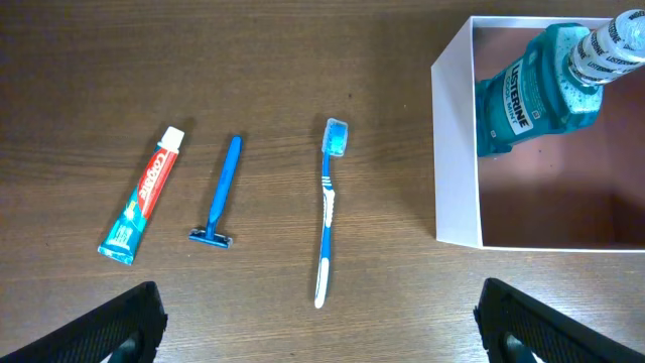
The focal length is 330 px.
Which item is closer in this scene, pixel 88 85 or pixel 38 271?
pixel 38 271

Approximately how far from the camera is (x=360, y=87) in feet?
1.169

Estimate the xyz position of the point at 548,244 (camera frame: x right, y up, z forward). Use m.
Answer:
(0.234, -0.065, 0.337)

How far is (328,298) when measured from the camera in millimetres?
329

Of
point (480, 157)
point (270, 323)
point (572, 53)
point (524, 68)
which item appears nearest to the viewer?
point (572, 53)

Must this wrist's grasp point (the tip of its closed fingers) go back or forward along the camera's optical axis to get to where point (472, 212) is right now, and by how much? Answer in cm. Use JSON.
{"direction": "forward", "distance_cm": 16.6}

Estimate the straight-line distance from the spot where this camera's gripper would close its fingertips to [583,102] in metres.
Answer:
0.230

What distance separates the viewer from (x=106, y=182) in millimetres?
339

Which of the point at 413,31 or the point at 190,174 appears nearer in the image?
the point at 190,174

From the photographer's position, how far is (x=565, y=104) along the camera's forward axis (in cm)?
22.0

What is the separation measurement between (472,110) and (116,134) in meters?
0.350

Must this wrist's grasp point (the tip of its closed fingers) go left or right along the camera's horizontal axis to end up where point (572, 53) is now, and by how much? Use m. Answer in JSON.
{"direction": "right", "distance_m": 0.162}

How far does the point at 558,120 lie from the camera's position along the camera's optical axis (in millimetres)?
230

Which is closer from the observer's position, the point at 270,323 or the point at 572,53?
the point at 572,53

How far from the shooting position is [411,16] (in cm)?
36.7

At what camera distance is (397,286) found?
33.2 cm

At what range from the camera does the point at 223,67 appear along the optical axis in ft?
1.170

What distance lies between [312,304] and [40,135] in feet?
1.107

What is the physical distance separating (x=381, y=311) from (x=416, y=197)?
12.1 cm

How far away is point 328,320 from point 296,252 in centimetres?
7.4

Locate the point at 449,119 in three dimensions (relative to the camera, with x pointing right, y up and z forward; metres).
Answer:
(0.118, 0.059, 0.306)

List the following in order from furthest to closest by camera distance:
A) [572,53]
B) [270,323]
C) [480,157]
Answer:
[480,157] → [270,323] → [572,53]

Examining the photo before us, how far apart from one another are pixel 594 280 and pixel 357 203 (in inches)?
10.16

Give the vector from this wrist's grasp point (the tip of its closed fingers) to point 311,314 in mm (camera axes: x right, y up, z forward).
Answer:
(-11, -98, 232)

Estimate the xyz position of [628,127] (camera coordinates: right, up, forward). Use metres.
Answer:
(0.331, 0.060, 0.351)

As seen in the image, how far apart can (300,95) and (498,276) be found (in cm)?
28.1

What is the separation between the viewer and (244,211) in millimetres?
338
